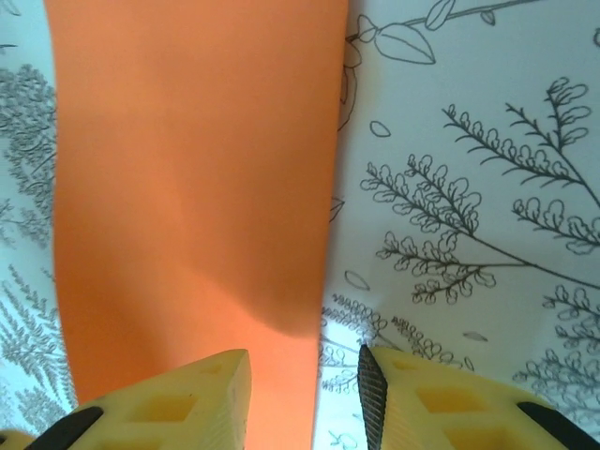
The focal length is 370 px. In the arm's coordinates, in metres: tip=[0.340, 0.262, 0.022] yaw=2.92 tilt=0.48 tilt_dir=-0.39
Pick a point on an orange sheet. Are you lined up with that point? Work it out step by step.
Orange sheet: at (199, 103)
Going straight down, the gripper lands at: (324, 340)
Error right in the image ≈ -0.034 m
Error up in the image ≈ 0.062 m
Image right, in the arm's axes = (cos(yaw), sin(yaw)) = (cos(2.92), sin(2.92)) = (-0.976, 0.220)
Image up, in the arm's axes = (-sin(yaw), cos(yaw)) = (-0.220, -0.976)
Move = error right · image right + error up · image up = -0.034 · (-0.976, 0.220) + 0.062 · (-0.220, -0.976) = (0.020, -0.068) m
New position = tip + move = (0.340, 0.262) + (0.020, -0.068) = (0.360, 0.194) m
Length of the move = √(0.020² + (-0.068)²) = 0.071 m
Lined up (within 0.02 m)? 0.071 ≥ 0.02, so no
